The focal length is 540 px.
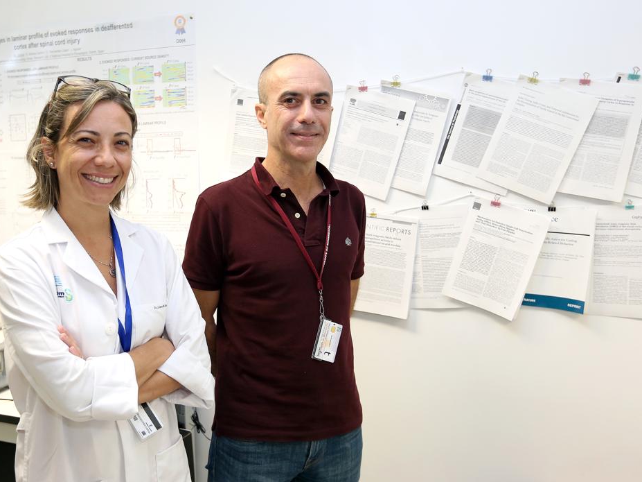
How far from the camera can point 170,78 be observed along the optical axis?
2.18m

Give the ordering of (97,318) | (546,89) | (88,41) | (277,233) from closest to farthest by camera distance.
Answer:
(97,318), (277,233), (546,89), (88,41)

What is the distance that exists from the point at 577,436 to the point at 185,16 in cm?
214

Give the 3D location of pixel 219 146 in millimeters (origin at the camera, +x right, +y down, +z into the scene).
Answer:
(-415, -383, 2157)

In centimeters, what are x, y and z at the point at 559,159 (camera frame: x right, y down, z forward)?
(79, -27, 183)

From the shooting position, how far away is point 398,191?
1988 millimetres

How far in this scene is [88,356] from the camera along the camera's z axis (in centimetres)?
108

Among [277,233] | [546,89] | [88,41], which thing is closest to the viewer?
[277,233]

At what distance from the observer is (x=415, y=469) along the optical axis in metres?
2.08

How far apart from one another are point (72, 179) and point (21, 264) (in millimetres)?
201

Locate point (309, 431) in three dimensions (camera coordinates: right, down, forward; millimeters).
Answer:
(-30, 470, 1328)

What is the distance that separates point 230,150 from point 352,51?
595 mm

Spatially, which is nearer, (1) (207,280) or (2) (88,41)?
(1) (207,280)

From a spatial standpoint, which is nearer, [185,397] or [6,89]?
[185,397]

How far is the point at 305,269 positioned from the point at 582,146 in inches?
42.7

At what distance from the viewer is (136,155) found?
89.2 inches

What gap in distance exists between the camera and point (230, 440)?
134 centimetres

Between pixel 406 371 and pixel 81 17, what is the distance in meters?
1.99

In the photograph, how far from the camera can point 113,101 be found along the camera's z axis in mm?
1147

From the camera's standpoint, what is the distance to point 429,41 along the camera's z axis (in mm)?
1899

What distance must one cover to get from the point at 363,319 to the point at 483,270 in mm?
476

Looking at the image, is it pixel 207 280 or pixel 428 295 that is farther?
pixel 428 295

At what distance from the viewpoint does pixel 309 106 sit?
1.37 m
